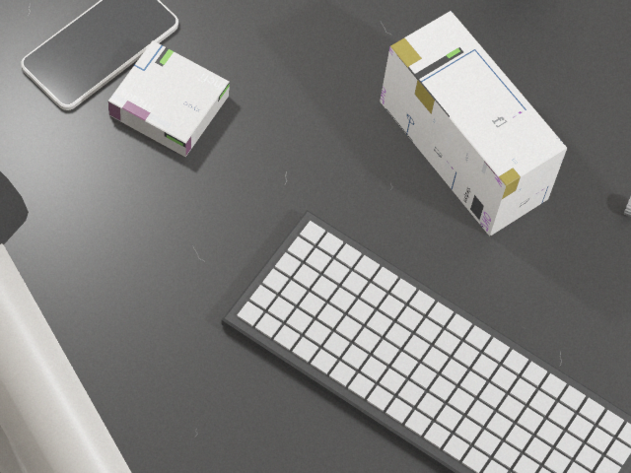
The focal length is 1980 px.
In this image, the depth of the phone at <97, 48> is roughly 1.81 metres.
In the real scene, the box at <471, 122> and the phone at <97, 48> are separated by 0.36 metres, point to point.
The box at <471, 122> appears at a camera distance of 1.69 metres.
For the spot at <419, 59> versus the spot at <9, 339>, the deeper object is the spot at <419, 59>.
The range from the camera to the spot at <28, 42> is 1.81 metres.
